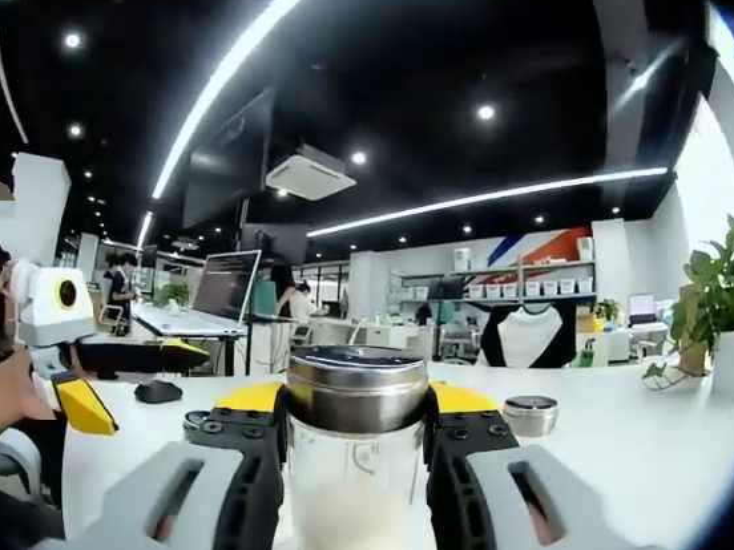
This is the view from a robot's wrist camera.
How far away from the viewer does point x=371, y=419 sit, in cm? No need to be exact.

9

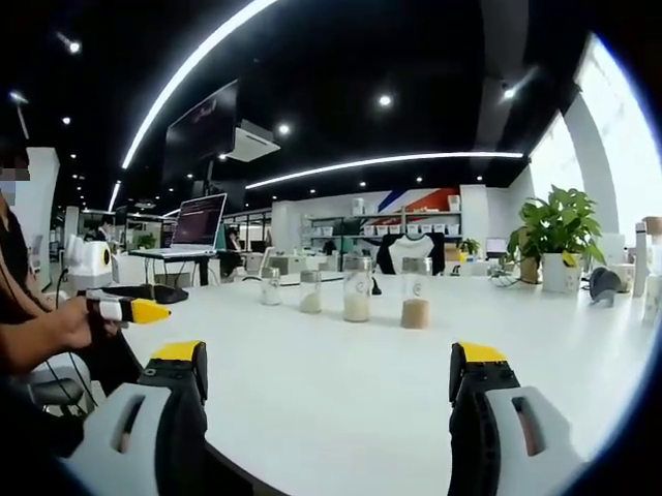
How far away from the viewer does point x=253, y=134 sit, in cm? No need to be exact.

275

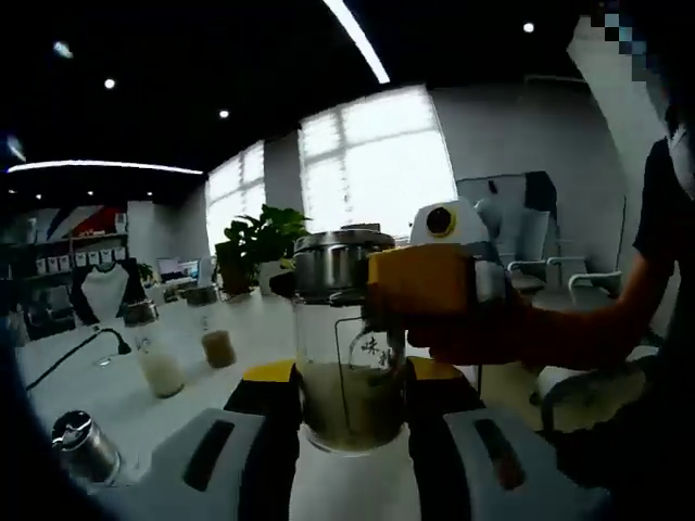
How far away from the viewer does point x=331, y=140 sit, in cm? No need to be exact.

248

